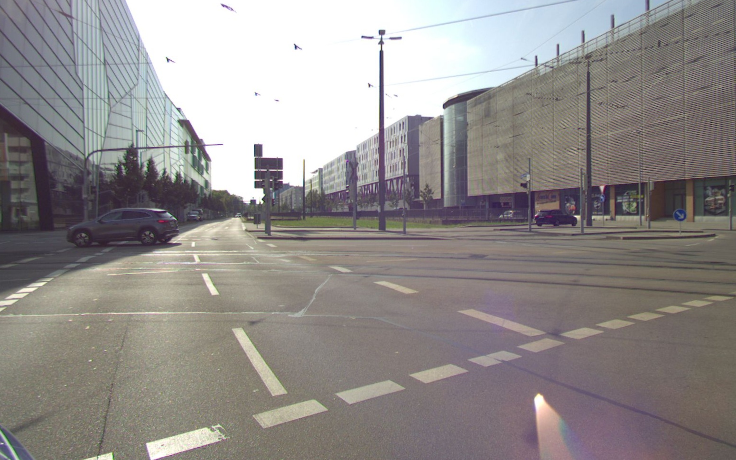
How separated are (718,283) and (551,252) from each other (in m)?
7.12

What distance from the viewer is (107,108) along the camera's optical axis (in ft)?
164

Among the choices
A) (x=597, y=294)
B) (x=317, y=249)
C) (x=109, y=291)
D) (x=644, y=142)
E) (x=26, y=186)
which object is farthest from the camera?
(x=644, y=142)

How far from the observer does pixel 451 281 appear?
29.6ft

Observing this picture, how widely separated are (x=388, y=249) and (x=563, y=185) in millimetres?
56858

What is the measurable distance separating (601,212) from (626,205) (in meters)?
4.22

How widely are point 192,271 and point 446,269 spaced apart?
604 centimetres

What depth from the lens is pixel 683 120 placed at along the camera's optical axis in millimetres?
48154

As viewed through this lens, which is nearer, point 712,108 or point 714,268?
point 714,268

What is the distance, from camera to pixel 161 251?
18.5 metres

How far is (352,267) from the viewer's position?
11.9 meters

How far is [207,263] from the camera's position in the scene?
13.6 m

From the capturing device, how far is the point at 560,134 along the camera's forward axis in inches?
2625

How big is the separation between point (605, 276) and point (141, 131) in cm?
4303

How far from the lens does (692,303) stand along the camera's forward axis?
655 cm

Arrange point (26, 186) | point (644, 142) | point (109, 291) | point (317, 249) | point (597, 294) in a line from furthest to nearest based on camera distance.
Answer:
1. point (644, 142)
2. point (26, 186)
3. point (317, 249)
4. point (109, 291)
5. point (597, 294)

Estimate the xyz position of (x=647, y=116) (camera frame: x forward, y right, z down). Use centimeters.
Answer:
(5253, 3201, -1254)

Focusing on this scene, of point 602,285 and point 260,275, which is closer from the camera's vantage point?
point 602,285

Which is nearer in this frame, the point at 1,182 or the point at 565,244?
the point at 565,244

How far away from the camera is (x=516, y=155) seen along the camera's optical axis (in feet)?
255

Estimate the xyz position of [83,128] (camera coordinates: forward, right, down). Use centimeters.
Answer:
(4239, -2509, -875)

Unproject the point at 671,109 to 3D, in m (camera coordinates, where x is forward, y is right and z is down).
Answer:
(49.46, 32.72, -12.58)

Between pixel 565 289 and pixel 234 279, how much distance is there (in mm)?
6338
